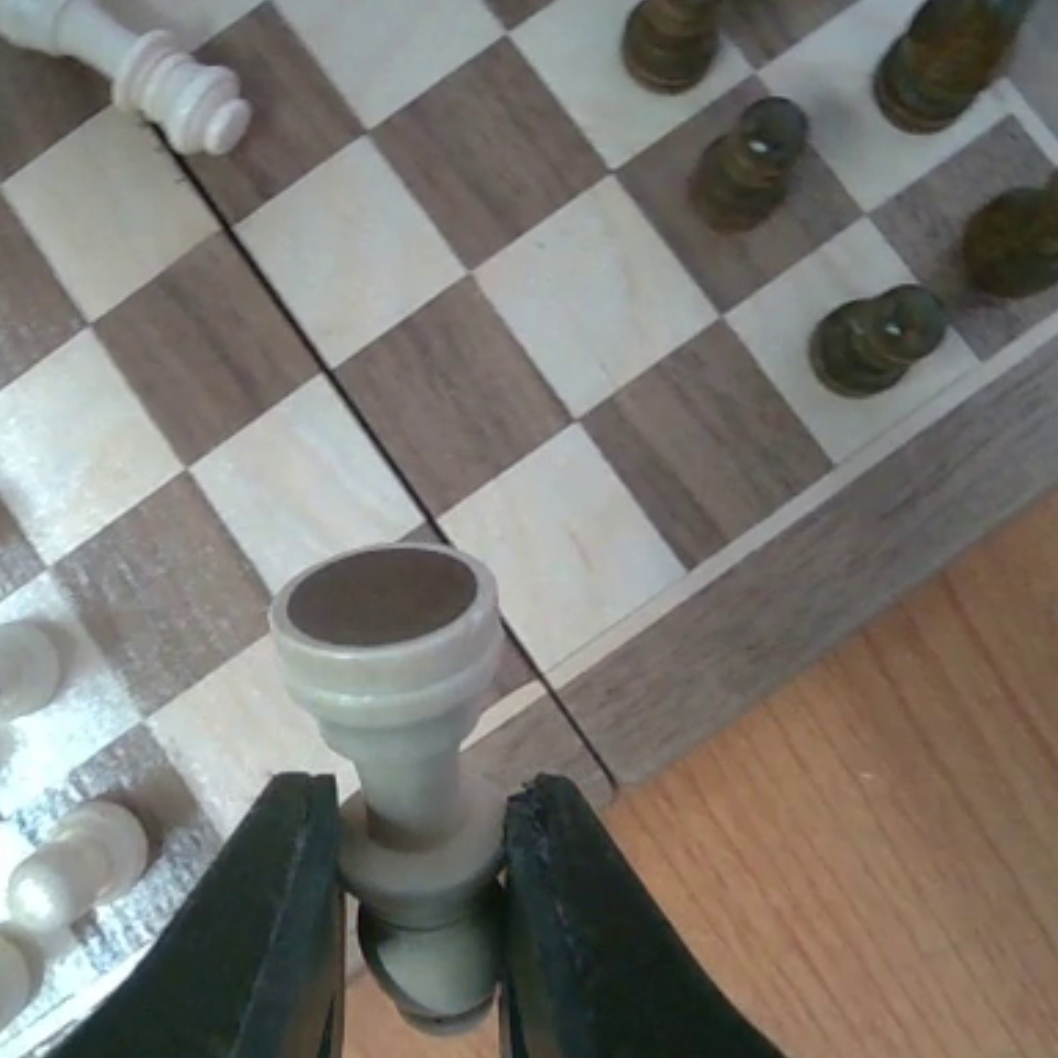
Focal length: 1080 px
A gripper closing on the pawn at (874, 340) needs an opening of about 13 mm.
